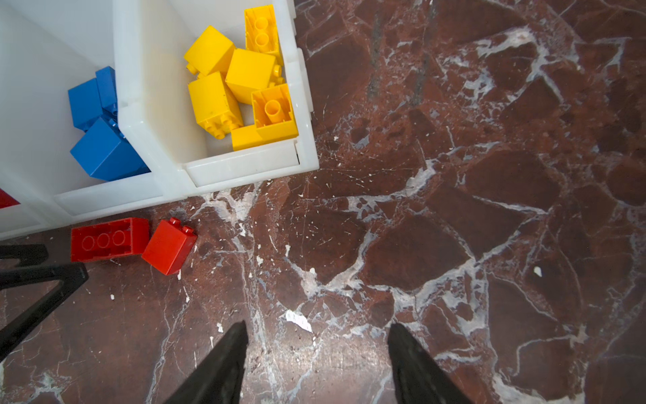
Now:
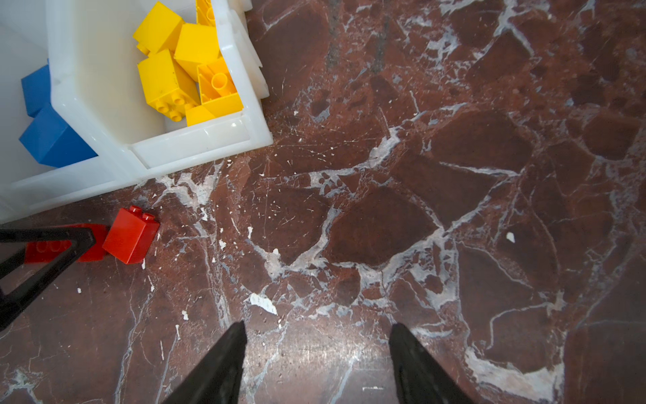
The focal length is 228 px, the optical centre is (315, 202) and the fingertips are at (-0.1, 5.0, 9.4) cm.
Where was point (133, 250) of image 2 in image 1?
[173, 261]
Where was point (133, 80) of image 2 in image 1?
[184, 100]
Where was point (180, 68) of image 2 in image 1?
[229, 91]
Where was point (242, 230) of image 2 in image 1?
[280, 248]
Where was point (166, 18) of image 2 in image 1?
[218, 42]
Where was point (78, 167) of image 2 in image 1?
[129, 181]
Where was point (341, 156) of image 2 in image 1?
[379, 183]
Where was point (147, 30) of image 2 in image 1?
[198, 52]
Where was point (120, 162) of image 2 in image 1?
[172, 179]
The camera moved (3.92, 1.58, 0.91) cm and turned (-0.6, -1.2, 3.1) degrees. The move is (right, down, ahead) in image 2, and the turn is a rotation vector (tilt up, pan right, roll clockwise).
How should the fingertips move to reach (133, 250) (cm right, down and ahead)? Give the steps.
In image 1: (173, 261)
Lens distortion: small
Corrected for the turn = (173, 261) rotated by (0.6, 1.2, -3.1) degrees = (183, 265)
Parallax in x = 183 − 133 = 50 px
Pixels from centre = 183 − 315 = -132 px
Depth = (focal length × move right − pixels from centre × move ahead) ÷ parallax = (228 × 3.92 − (-132) × 0.91) ÷ 50 = (893.76 − (-120.12)) ÷ 50 = 1013.88 ÷ 50 = 20.3 cm
Right of the camera ≈ -16.2 cm
Down from the camera ≈ 3.9 cm
From the fingertips = (right, down, depth) − fingertips = (-16.2, 3.9, 20.3) − (-0.1, 5.0, 9.4) = (-16.1, -1.1, 10.9) cm
Between the fingers? no
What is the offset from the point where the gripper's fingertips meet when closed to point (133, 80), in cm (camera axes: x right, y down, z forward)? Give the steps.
In image 1: (184, 100)
Lens distortion: small
Corrected for the turn = (184, 100) rotated by (0.6, 1.2, -3.1) degrees = (184, 105)
Parallax in x = 184 − 133 = 51 px
Pixels from centre = 184 − 315 = -131 px
Depth = (focal length × move right − pixels from centre × move ahead) ÷ parallax = (228 × 3.92 − (-131) × 0.91) ÷ 51 = (893.76 − (-119.21)) ÷ 51 = 1012.97 ÷ 51 = 19.9 cm
Right of the camera ≈ -15.8 cm
Down from the camera ≈ -10.1 cm
From the fingertips = (right, down, depth) − fingertips = (-15.8, -10.1, 19.9) − (-0.1, 5.0, 9.4) = (-15.7, -15.1, 10.5) cm
Between the fingers? no
